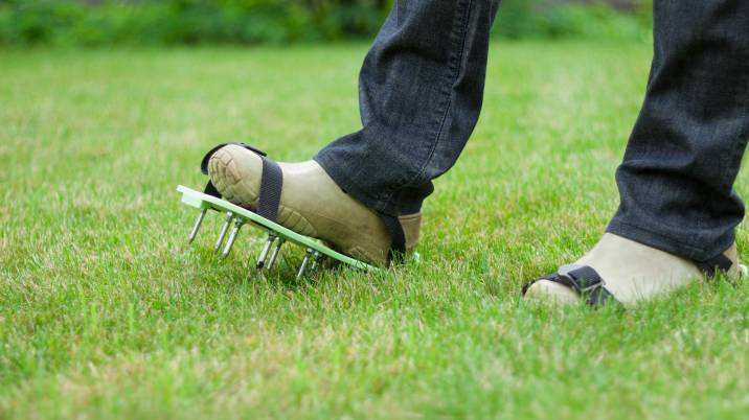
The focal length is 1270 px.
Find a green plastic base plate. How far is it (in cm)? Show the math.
Position in the image: (260, 225)
Opposite edges: (177, 189), (376, 269)
Apparent size = √((376 − 177)² + (269 − 189)²) = 214 px
Physical size ≈ 28.4 cm
Distance from the camera = focal length × physical size ÷ apparent size = 1270 × 28.4 ÷ 214 = 168.5 cm
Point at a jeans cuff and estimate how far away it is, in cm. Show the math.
Position in the image: (670, 241)
Opposite edges: (606, 229), (723, 252)
Apparent size = √((723 − 606)² + (252 − 229)²) = 119 px
Physical size ≈ 15.1 cm
Distance from the camera = focal length × physical size ÷ apparent size = 1270 × 15.1 ÷ 119 = 161.2 cm
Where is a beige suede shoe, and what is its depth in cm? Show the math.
Position in the image: (627, 273)
Opposite edges: (526, 289), (742, 266)
Apparent size = √((742 − 526)² + (289 − 266)²) = 217 px
Physical size ≈ 27.3 cm
Distance from the camera = focal length × physical size ÷ apparent size = 1270 × 27.3 ÷ 217 = 159.8 cm
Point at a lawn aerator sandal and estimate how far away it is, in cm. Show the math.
Position in the image: (596, 283)
Opposite edges: (521, 292), (745, 266)
Apparent size = √((745 − 521)² + (292 − 266)²) = 226 px
Physical size ≈ 27.9 cm
Distance from the camera = focal length × physical size ÷ apparent size = 1270 × 27.9 ÷ 226 = 156.8 cm
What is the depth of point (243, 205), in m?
1.691
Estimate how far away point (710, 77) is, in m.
1.567
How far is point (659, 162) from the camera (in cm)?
159.9
